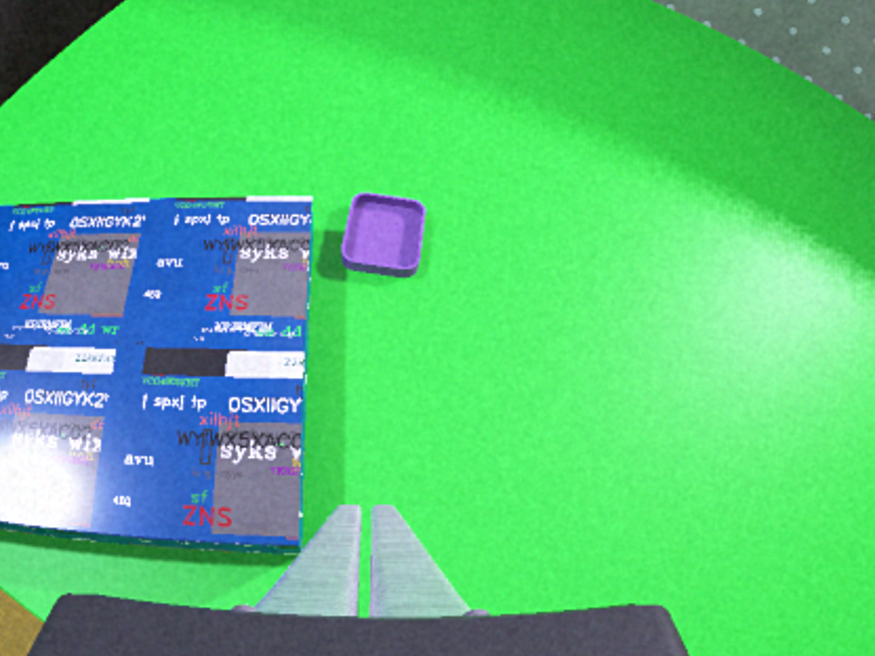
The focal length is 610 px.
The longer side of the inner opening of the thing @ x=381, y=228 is 6.0 cm.
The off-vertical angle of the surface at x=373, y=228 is 90 degrees.
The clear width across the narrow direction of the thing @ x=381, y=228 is 5.1 cm.
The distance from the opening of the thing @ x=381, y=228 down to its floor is 0.9 cm.
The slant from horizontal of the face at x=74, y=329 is 0 degrees.
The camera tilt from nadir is 30 degrees.
